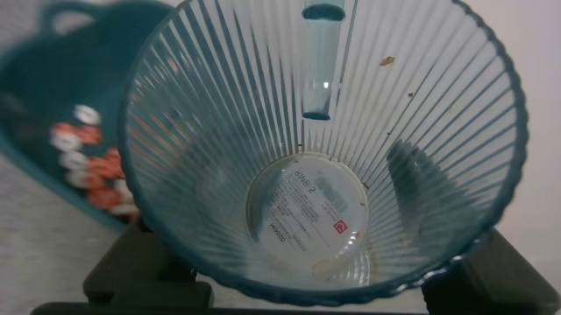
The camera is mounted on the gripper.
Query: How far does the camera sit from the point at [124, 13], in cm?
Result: Around 24.2 centimeters.
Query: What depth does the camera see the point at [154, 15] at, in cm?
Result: About 26.5 centimeters.
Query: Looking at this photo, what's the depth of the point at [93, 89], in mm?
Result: Around 255 millimeters.
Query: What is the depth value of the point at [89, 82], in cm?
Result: 24.7 centimeters.
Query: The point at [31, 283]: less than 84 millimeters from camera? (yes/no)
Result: No
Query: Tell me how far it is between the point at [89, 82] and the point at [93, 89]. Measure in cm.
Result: Roughly 0.9 centimeters in a straight line.
